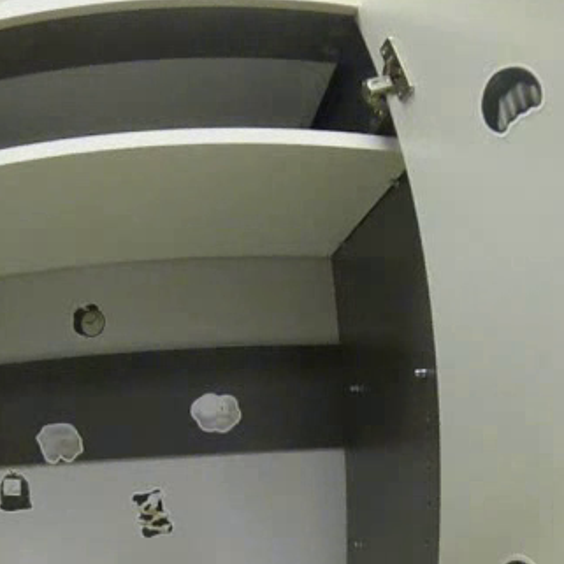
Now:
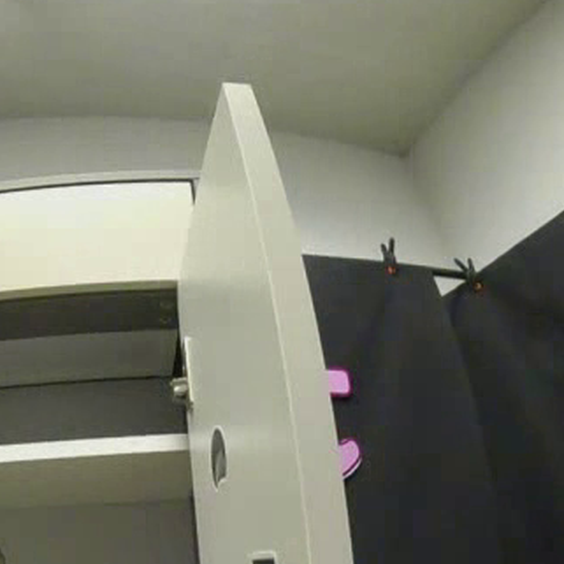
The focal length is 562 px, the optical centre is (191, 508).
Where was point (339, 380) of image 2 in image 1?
hidden
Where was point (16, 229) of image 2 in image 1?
out of view
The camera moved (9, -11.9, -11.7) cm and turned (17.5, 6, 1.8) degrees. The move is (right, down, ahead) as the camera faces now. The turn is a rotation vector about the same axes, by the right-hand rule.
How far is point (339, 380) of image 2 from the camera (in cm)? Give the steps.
Same point in image 1: hidden, so can't triangulate
Estimated depth: about 101.9 cm
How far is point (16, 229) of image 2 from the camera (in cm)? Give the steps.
Same point in image 1: out of view, so can't triangulate
Estimated depth: about 50.6 cm
